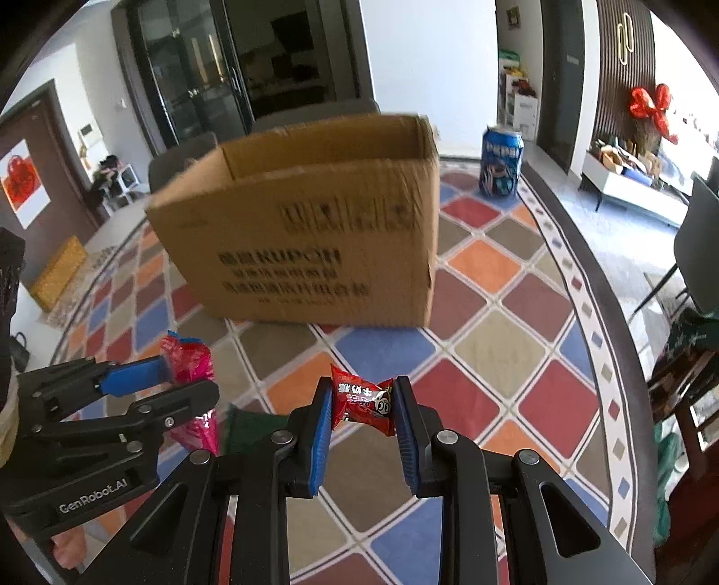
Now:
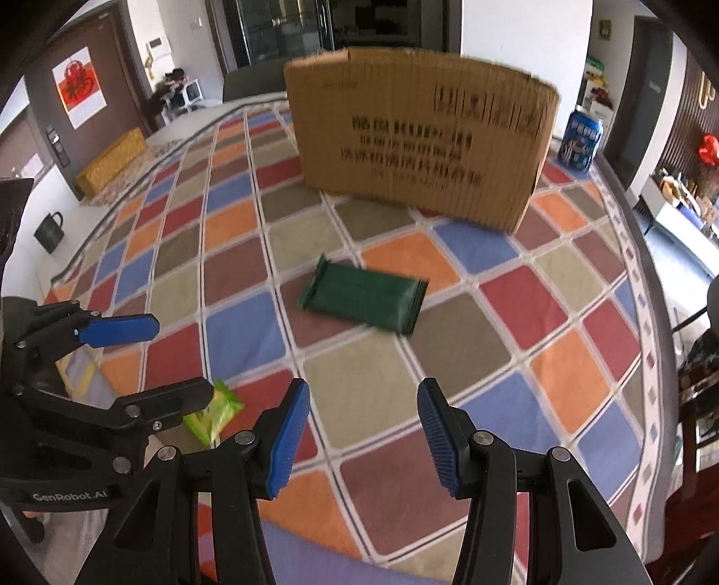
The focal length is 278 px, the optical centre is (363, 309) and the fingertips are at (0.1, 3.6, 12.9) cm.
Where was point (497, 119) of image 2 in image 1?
[360, 222]
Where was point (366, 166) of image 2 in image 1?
[252, 296]
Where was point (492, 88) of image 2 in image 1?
[341, 189]
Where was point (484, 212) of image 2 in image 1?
[384, 315]
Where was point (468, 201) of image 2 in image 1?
[363, 310]
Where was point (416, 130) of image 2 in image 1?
[280, 256]
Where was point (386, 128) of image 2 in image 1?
[251, 259]
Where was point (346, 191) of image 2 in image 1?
[246, 318]
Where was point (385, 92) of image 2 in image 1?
[234, 224]
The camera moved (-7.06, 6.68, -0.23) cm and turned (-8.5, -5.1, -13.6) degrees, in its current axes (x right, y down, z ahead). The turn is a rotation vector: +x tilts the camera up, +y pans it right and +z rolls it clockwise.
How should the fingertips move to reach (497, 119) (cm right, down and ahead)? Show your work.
In image 1: (360, 222)
Lens distortion: too large to triangulate
Estimated depth ≈ 14.8 cm
Right of the camera ≈ 9.7 cm
Down from the camera ≈ -13.8 cm
Offset = (right, down, depth) − fingertips = (9.7, -13.8, 14.8) − (0.1, 3.6, 12.9) = (9.6, -17.4, 1.9) cm
Between the fingers? no
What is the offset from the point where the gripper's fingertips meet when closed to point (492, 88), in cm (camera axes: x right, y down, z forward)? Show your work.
In image 1: (341, 189)
Lens distortion: too large to triangulate
Estimated depth ≈ 12.9 cm
Right of the camera ≈ 8.9 cm
Down from the camera ≈ -15.1 cm
Offset = (right, down, depth) − fingertips = (8.9, -15.1, 12.9) − (0.1, 3.6, 12.9) = (8.8, -18.7, 0.0) cm
Between the fingers? no
